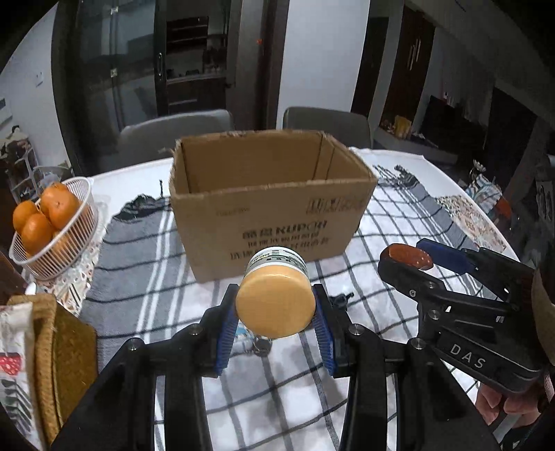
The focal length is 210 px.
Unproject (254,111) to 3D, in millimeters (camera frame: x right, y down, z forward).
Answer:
(-153, -949, 1421)

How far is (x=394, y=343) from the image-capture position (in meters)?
0.070

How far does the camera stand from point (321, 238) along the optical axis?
278mm

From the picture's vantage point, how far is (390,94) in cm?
198.7

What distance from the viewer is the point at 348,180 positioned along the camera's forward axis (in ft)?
0.700

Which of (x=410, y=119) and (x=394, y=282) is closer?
(x=394, y=282)

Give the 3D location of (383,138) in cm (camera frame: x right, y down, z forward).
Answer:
(139.7, -125.5, 228.8)

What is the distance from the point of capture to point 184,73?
233.5cm

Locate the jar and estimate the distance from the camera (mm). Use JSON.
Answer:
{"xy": [276, 302], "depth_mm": 98}

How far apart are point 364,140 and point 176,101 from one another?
2.894m

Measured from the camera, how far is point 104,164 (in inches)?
46.59

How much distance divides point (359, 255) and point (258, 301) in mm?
282

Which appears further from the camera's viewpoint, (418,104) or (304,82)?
(418,104)

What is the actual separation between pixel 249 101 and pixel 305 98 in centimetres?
41.6

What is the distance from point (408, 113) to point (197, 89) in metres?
3.029

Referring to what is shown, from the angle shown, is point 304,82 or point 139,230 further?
point 304,82

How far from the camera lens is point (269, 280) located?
96mm

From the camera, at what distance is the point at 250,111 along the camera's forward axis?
1413 millimetres
